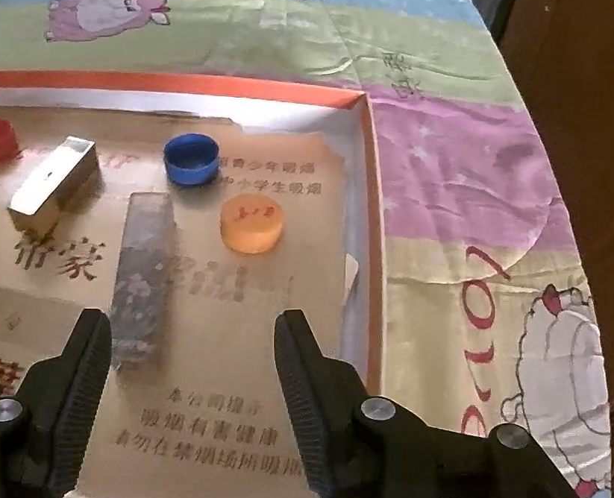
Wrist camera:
From the camera's point of view, which is nearer: the surface at x=380, y=244 or the surface at x=115, y=160?

the surface at x=380, y=244

When you look at this picture and think about how far things are from the camera, which would you say is nearer, the surface at x=305, y=5 or the surface at x=365, y=428?

the surface at x=365, y=428

From the camera's point of view, is the surface at x=150, y=440 or the surface at x=243, y=153 farther away?

the surface at x=243, y=153

The surface at x=270, y=338 — depth in meters?

around 0.197 metres

How far apart are the surface at x=243, y=153 and the surface at x=270, y=338 in real space, point to point in meters?

around 0.110 metres

How long would a straight line from the surface at x=150, y=440 to the surface at x=365, y=428 be in meters?

around 0.121 metres

